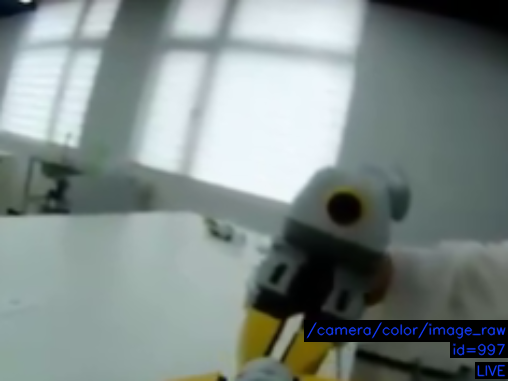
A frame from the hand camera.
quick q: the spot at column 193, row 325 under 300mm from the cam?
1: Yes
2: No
2
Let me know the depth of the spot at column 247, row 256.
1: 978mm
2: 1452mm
2
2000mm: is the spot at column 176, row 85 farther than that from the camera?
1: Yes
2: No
1
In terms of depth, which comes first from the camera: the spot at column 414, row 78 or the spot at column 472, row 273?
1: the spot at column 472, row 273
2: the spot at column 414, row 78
1
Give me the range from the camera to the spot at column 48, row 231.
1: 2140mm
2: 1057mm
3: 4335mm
2
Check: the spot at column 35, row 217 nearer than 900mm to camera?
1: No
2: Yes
1
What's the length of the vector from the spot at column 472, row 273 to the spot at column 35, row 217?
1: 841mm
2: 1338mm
2
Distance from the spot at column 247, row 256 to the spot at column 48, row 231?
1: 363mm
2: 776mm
2
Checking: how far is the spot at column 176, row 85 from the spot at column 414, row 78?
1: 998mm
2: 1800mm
2
